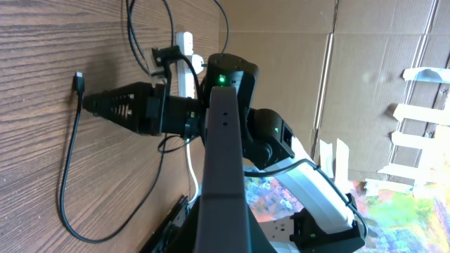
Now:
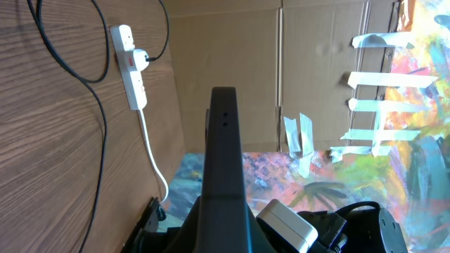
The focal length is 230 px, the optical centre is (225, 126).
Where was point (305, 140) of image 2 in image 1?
[339, 167]
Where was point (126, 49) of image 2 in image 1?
[186, 53]
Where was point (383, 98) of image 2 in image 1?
[432, 136]
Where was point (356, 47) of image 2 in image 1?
[406, 79]
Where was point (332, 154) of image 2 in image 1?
[367, 186]
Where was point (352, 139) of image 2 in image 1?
[391, 174]
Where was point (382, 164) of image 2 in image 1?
[424, 207]
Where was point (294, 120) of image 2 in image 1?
[330, 145]
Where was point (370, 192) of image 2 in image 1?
[407, 237]
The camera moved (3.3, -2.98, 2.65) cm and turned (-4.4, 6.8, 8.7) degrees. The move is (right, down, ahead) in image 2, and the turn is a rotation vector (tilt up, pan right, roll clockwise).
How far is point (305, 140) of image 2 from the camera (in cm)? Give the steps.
Match in image 1: (339, 167)
Lens distortion: small
Corrected for the turn = (339, 167) rotated by (4.4, -6.8, -8.7) degrees = (309, 133)
Parallax in y = 133 − 140 = -7 px, too small to triangulate
Depth ≈ 102.7 cm
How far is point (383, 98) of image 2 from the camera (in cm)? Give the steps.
Match in image 1: (432, 136)
Lens distortion: small
Corrected for the turn = (432, 136) rotated by (4.4, -6.8, -8.7) degrees = (386, 92)
Parallax in y = 92 − 98 = -6 px, too small to triangulate
Depth ≈ 93.6 cm
